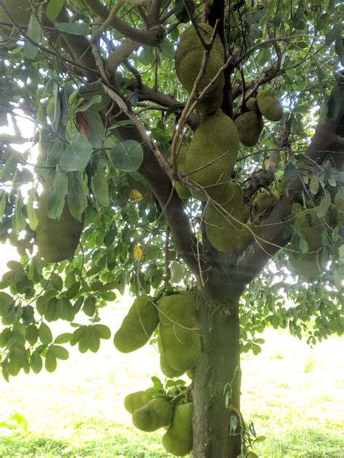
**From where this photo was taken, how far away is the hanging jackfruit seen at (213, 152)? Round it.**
roughly 2.9 m

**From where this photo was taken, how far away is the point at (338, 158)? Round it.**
roughly 3.1 m

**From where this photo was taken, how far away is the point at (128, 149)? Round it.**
roughly 2.1 m

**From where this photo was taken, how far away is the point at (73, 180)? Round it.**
roughly 2.0 m

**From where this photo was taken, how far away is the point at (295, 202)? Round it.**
roughly 3.3 m

